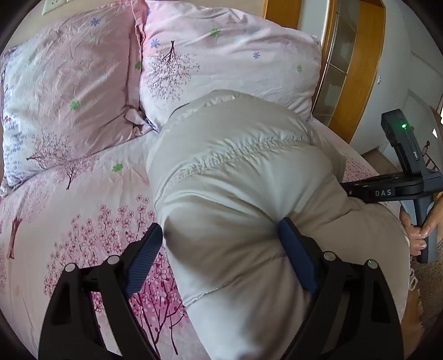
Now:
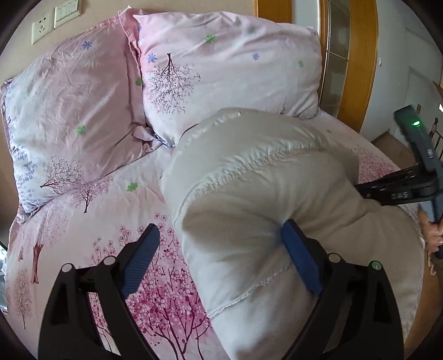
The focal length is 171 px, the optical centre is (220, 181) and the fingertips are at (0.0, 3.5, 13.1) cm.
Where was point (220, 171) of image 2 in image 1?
[208, 152]
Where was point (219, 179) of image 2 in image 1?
[206, 161]
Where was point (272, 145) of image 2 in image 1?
[265, 133]
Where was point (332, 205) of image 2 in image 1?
[319, 200]
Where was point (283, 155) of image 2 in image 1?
[275, 144]
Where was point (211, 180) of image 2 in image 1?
[198, 161]
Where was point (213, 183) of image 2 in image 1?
[200, 164]
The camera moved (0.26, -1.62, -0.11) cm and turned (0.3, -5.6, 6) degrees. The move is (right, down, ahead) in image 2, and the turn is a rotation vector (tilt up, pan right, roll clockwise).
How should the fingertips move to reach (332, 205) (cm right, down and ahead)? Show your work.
Same point in image 1: (319, 200)
Lens distortion: too large to triangulate
Estimated depth: about 12.1 cm
Right of the camera: about 9.4 cm
Down from the camera: about 2.0 cm
Offset = (right, down, depth) - fingertips = (9.4, 2.0, 12.1) - (0.0, 3.5, 13.1) = (9.4, -1.5, -1.0) cm
Is that point where the fingertips would close? no
